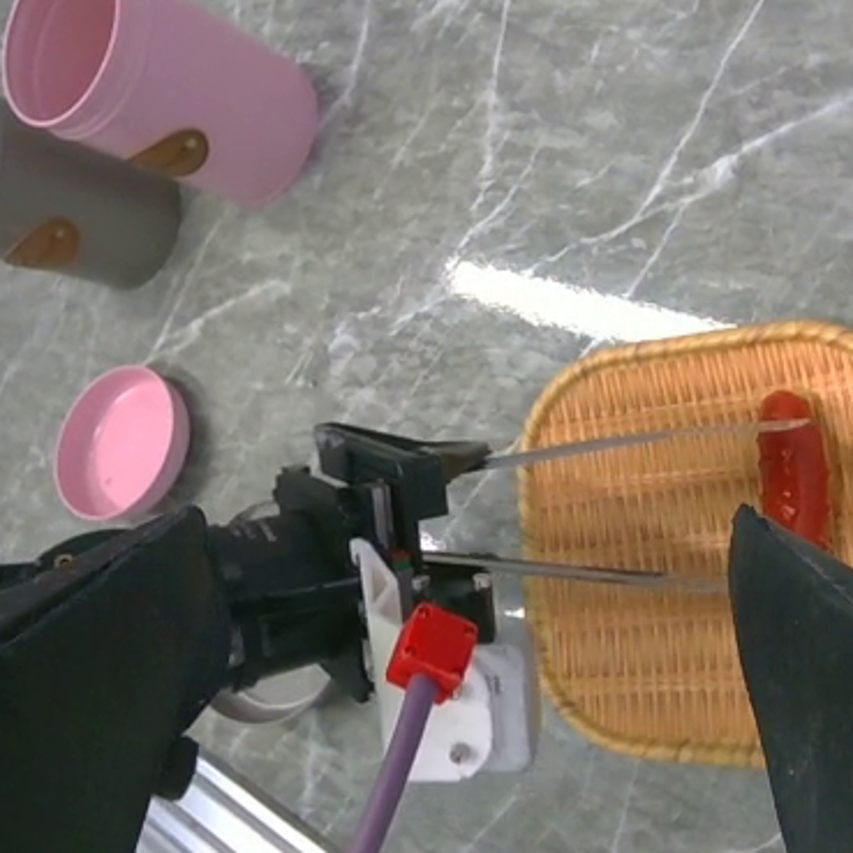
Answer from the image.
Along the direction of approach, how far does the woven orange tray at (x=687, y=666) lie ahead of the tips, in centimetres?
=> 10.6 cm.
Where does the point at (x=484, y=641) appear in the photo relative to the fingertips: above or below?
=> Below.
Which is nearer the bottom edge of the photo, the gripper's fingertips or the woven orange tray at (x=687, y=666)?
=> The woven orange tray at (x=687, y=666).
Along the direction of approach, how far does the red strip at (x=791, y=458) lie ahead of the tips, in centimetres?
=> 16.0 cm.
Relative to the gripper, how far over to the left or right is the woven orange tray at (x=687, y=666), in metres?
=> 0.096 m to the right.
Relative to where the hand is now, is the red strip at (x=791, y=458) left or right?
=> Right.
